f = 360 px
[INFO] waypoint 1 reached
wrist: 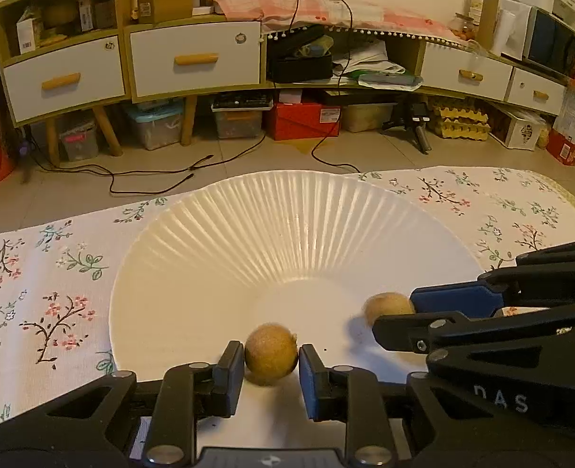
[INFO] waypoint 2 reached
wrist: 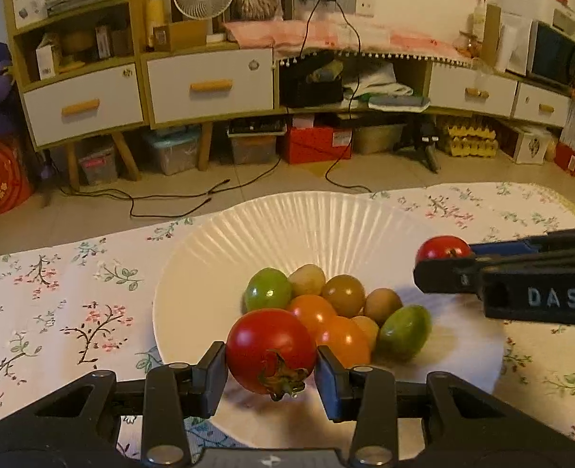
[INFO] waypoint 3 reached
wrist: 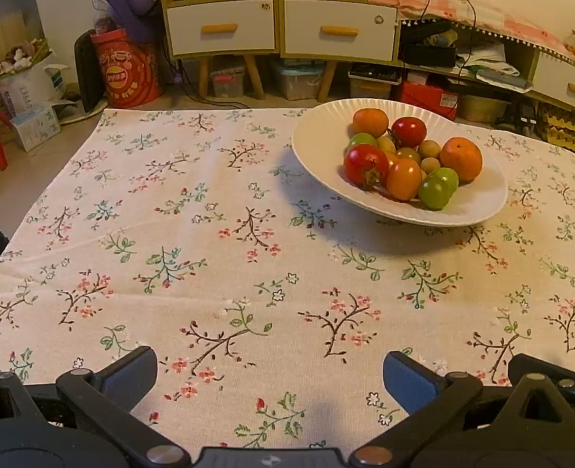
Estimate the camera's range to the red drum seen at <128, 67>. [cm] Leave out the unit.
116.6

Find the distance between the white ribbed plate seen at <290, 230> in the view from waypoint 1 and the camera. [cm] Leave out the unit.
23.9

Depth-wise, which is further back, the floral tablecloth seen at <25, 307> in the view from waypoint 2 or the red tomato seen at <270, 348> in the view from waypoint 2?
floral tablecloth

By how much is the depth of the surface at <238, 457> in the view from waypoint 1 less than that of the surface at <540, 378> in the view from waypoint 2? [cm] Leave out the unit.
13.0

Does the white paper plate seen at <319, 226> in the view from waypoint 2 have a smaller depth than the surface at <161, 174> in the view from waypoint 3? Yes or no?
yes

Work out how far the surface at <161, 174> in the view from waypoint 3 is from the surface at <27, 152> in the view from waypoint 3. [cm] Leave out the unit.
121.4

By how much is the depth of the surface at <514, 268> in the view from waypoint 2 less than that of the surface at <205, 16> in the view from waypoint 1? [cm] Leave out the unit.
71.9

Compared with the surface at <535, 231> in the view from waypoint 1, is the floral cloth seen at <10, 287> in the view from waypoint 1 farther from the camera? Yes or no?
no

